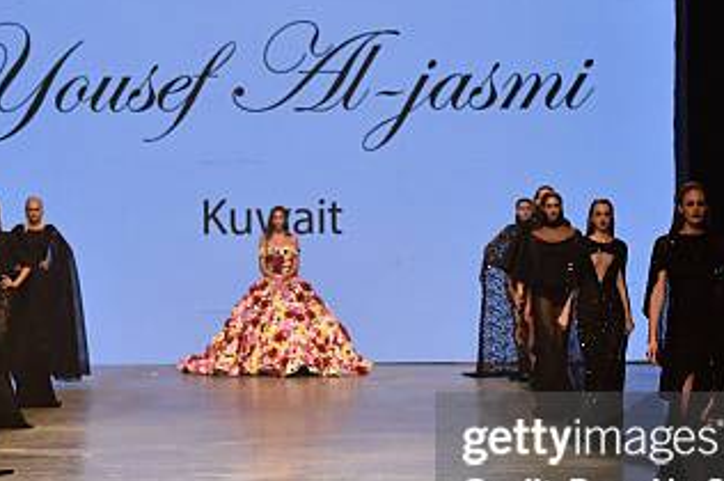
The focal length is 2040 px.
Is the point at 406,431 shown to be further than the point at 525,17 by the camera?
No

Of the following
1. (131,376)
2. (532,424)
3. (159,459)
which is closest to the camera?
(159,459)

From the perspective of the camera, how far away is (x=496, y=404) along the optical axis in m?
14.6

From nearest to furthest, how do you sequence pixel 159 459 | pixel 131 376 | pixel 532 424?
pixel 159 459 → pixel 532 424 → pixel 131 376

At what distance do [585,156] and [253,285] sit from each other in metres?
3.39

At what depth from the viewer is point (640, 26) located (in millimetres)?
19619

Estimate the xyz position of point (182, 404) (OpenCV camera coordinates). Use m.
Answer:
(-1.31, 1.19, 14.86)

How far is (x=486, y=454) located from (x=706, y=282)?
421 cm

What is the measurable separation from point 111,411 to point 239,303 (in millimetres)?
4745

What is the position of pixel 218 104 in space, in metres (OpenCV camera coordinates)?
(-1.37, -1.31, 19.62)

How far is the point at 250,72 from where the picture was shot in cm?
1971

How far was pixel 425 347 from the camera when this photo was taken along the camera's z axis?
1969cm

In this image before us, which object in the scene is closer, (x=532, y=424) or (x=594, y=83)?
(x=532, y=424)

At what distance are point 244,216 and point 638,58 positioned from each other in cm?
405

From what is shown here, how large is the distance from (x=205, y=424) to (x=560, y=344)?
3.32m

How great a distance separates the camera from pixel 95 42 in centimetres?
1967

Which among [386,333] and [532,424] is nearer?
[532,424]

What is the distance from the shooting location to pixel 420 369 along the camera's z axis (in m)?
19.0

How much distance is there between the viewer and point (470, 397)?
15.4m

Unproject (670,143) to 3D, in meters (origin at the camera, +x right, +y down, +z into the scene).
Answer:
(2.93, -0.93, 19.59)

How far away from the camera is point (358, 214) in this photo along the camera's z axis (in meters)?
19.6

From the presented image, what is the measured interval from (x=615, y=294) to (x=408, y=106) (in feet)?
27.6

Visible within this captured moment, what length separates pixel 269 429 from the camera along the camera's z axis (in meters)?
12.8
